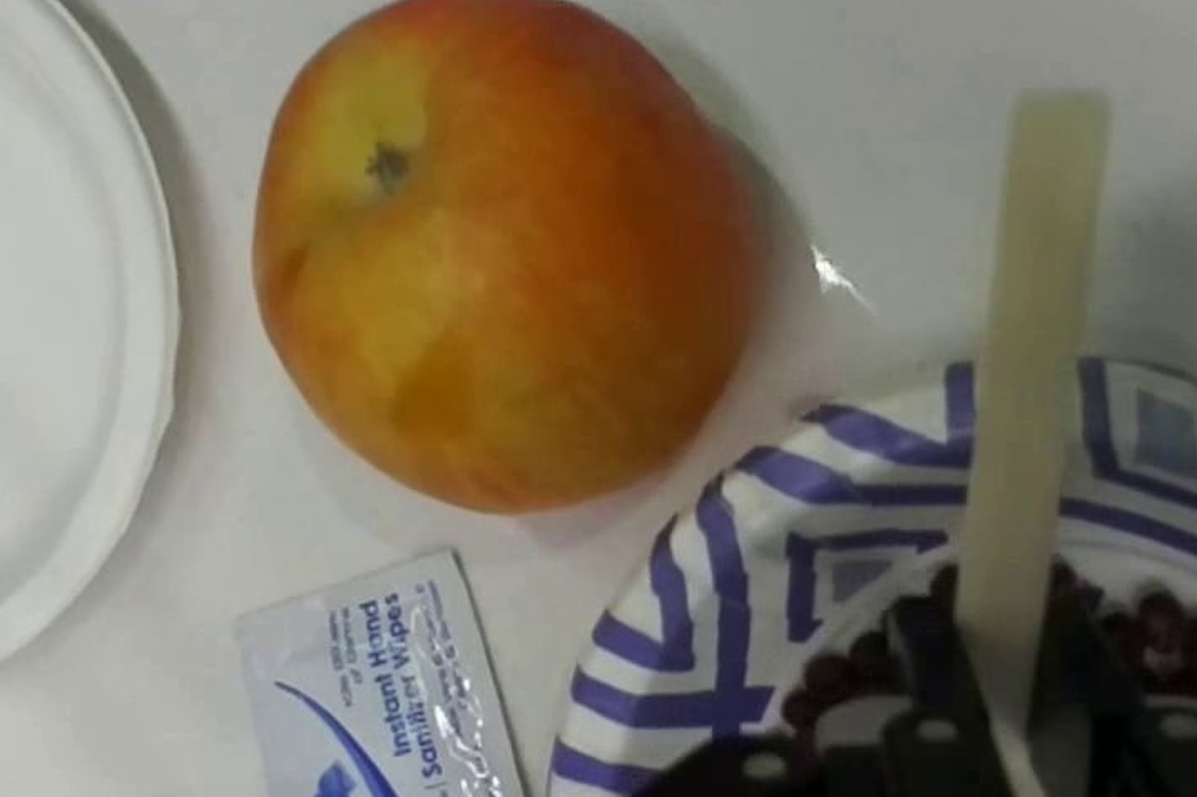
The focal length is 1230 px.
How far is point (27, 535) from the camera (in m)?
0.243
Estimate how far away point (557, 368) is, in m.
0.163
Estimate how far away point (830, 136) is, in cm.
20.8
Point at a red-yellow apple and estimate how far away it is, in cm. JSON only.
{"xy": [509, 251], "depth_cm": 15.6}
